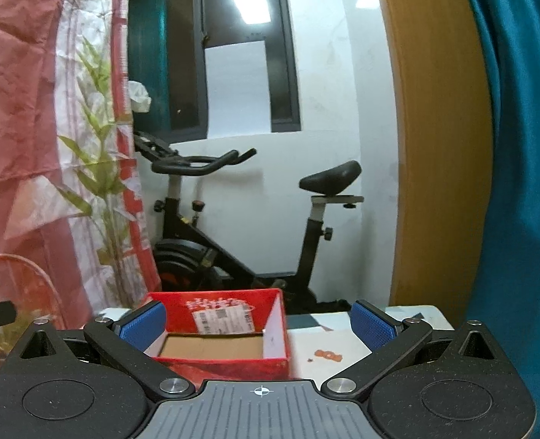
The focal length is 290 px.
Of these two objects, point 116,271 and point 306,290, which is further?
point 306,290

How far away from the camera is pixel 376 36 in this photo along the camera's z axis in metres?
0.754

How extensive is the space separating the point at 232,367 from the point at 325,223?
1049mm

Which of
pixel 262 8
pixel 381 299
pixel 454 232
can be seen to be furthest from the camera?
pixel 262 8

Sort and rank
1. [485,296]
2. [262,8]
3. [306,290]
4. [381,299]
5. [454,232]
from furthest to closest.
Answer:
[262,8] → [306,290] → [381,299] → [454,232] → [485,296]

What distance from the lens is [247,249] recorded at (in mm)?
1397

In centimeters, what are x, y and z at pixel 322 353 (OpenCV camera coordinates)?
(11.4, 28.2, 54.9)

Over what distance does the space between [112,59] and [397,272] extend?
115.1cm

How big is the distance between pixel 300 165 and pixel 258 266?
53.3 centimetres

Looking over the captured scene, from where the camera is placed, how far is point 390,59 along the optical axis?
65.6cm

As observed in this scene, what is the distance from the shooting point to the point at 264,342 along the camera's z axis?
575 millimetres

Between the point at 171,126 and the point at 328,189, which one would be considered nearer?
the point at 328,189

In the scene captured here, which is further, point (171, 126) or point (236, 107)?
point (171, 126)

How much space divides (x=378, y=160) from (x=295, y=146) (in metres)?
0.428

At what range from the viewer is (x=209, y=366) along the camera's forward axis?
378 millimetres

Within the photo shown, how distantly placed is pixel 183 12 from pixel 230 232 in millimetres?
1324

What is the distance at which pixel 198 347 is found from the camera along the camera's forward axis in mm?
576

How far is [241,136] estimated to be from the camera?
1286 mm

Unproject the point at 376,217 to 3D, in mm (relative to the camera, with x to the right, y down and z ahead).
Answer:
(414, -11, 1049)

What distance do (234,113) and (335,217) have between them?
73.3cm

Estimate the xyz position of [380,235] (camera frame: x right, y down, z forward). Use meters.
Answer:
(0.407, 0.057, 0.993)

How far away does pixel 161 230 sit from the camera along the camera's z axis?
1185mm

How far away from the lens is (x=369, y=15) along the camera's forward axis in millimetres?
770
